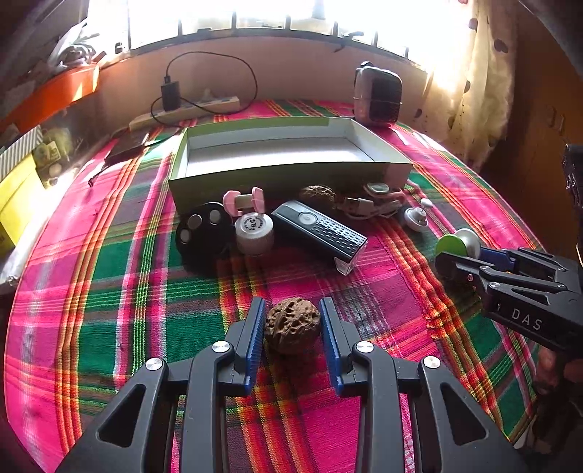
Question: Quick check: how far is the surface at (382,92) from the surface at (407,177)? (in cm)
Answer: 25.9 cm

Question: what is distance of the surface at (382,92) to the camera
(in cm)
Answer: 33.8 cm

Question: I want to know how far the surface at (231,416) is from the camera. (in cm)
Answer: 8.5 cm

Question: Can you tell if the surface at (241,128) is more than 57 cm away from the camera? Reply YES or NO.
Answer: NO

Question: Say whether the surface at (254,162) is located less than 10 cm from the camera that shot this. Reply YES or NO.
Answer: NO

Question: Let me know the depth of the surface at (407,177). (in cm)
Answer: 21.9 cm

